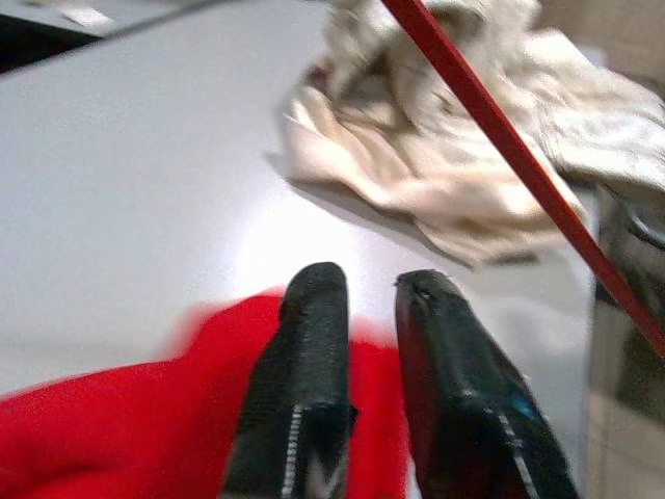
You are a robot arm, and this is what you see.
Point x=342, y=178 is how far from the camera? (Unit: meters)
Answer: Approx. 0.343 m
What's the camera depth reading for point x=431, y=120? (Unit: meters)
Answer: Approx. 0.411 m
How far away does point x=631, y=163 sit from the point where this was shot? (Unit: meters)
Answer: Approx. 0.356 m
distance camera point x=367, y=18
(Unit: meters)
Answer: Approx. 0.345 m
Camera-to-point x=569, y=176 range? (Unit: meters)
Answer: Approx. 0.372 m
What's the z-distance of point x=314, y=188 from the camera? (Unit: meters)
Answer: Approx. 0.372 m
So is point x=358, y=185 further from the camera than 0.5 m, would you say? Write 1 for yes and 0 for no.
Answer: 0
